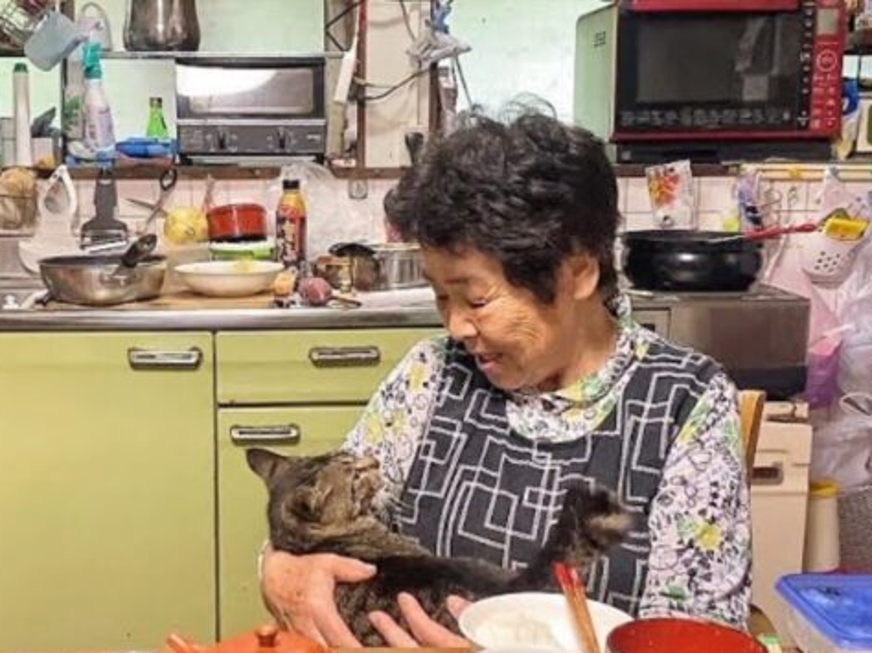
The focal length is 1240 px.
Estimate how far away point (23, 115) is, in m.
3.133
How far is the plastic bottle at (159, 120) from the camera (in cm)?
323.6
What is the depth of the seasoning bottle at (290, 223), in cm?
302.0
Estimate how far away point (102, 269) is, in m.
2.643
